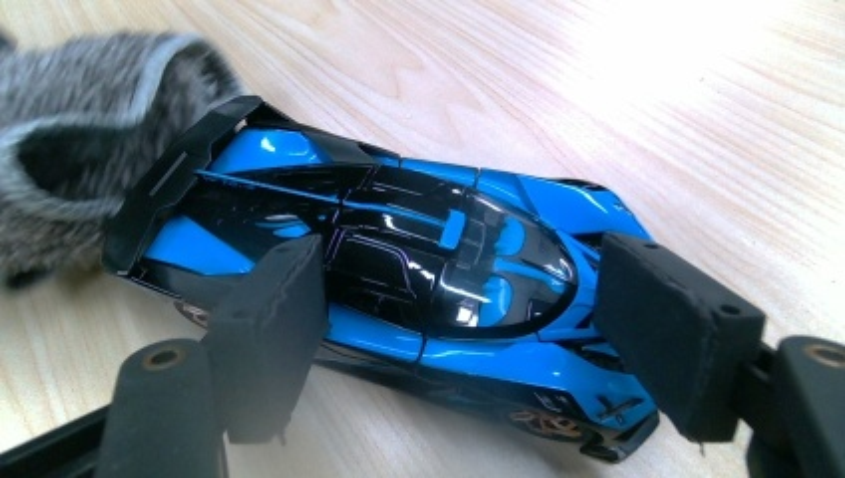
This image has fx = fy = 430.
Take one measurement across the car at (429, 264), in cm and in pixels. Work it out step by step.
Real size ≈ 12.5 cm
Endpoints: (151, 170), (591, 319)
Size in the image = √((591 - 151)² + (319 - 170)²) = 465 px
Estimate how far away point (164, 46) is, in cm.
12.5
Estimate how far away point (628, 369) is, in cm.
9.0
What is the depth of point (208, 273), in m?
0.11
